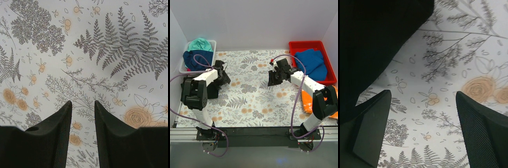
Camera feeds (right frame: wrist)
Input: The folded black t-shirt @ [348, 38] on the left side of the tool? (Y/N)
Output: Y
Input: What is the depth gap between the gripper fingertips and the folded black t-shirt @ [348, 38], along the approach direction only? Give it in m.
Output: approximately 0.023 m
